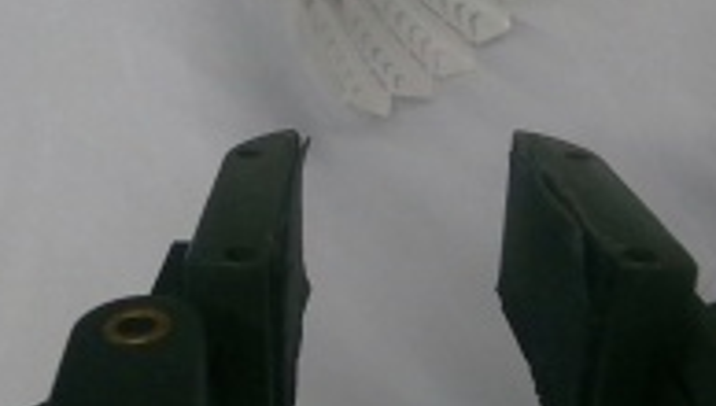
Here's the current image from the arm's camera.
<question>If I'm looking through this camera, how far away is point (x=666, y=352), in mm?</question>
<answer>Close to 76 millimetres.</answer>
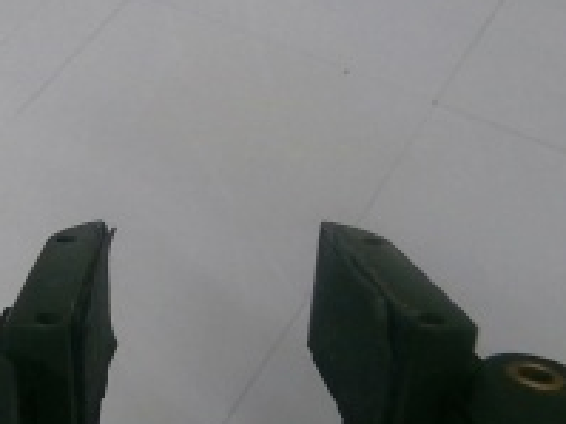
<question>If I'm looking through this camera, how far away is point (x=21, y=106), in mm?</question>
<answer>Close to 209 millimetres.</answer>
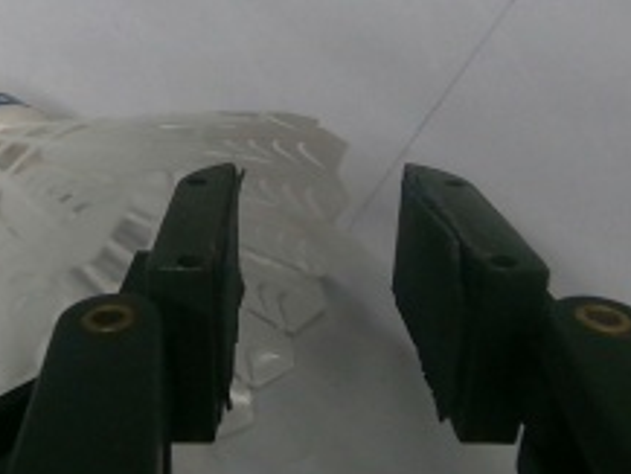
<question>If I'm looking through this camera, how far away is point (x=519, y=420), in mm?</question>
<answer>Close to 76 millimetres.</answer>
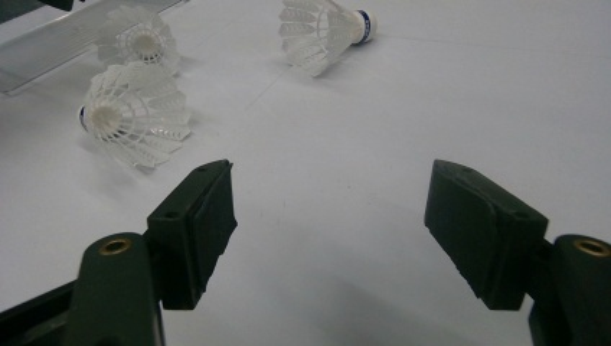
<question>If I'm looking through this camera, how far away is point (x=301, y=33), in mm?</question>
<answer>Close to 261 millimetres.</answer>
